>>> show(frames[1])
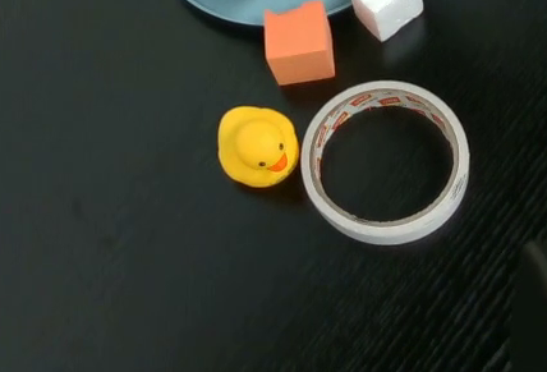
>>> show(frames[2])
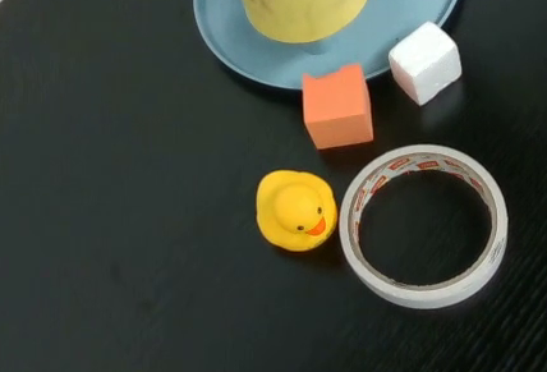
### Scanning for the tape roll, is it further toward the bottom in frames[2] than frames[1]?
yes

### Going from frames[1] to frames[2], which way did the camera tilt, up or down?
up

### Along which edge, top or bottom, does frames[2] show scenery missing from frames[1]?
top

